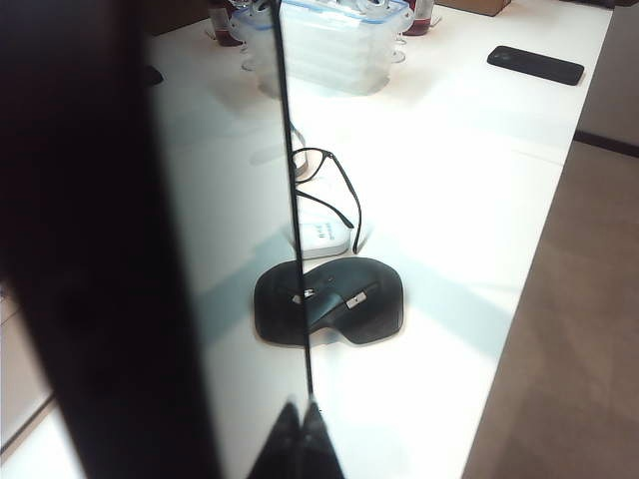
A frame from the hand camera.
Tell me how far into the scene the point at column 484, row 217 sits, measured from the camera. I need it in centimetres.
52.3
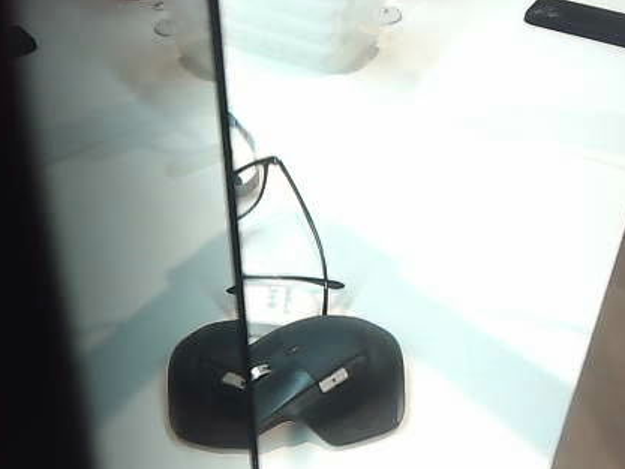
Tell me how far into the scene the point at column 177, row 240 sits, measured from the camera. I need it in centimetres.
49.1
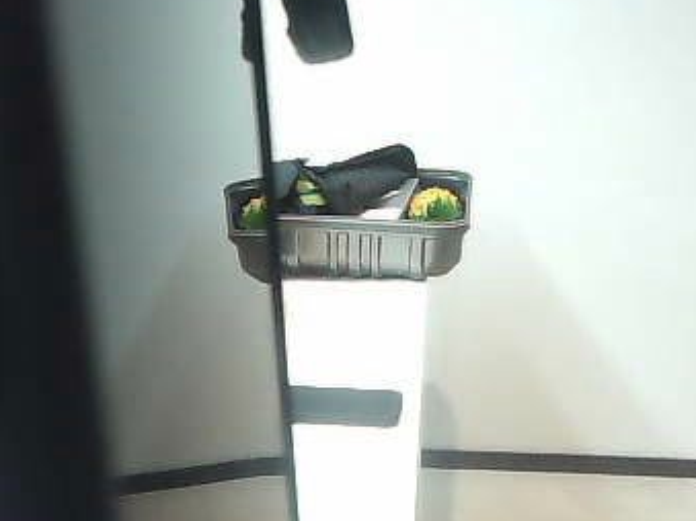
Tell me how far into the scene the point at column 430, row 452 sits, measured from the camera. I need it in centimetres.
242.4
